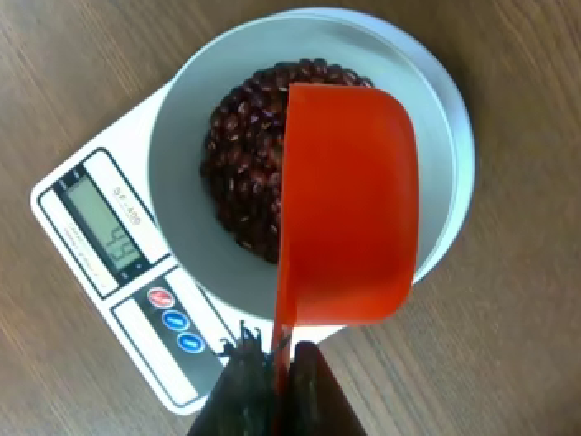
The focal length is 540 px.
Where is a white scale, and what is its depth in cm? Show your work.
Pixel: (170, 322)
Edge pixels: (94, 139), (224, 339)
Size in the image = √((224 − 94)² + (339 − 139)²) = 239 px
Actual size ≈ 12.5 cm
Depth = focal length × actual size / size in the image = 540 × 12.5 / 239 = 28.2 cm
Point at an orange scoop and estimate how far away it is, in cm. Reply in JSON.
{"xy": [350, 170], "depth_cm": 10.7}
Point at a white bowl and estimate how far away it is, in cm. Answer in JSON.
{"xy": [292, 37], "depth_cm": 21.8}
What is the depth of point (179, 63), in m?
0.295
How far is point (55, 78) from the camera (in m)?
0.305
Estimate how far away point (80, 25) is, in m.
0.300
